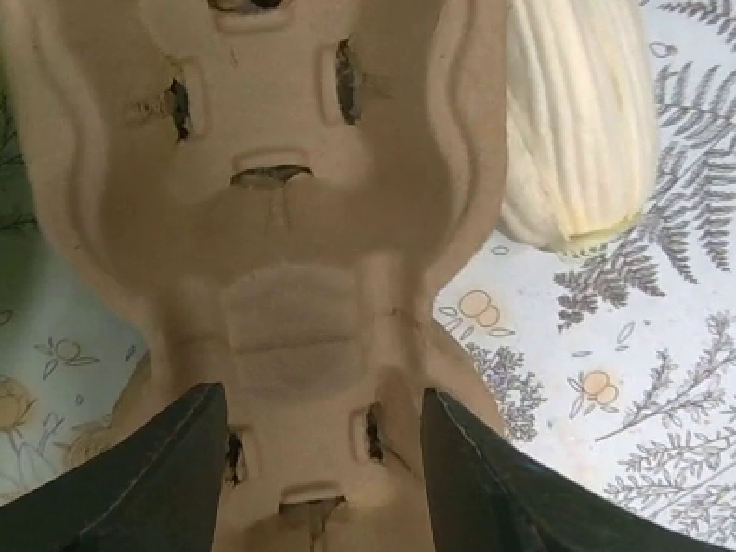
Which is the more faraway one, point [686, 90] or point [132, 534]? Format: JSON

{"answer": "point [686, 90]"}

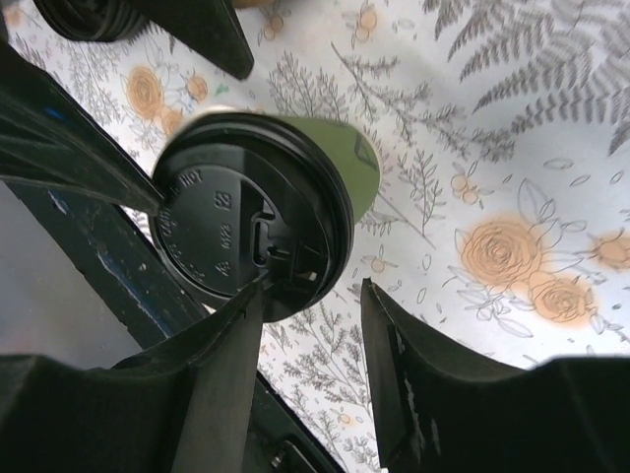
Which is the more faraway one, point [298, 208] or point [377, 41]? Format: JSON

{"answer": "point [377, 41]"}

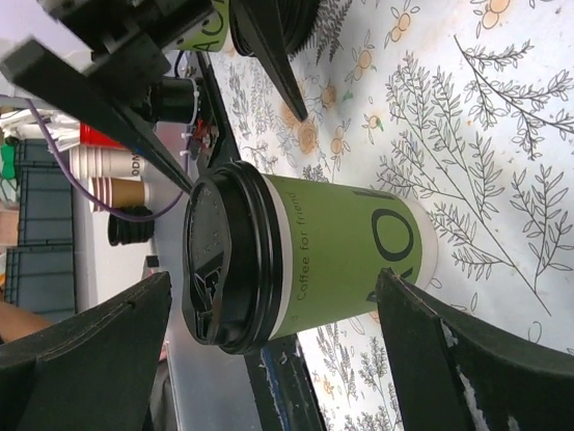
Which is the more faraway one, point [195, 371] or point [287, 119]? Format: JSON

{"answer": "point [195, 371]"}

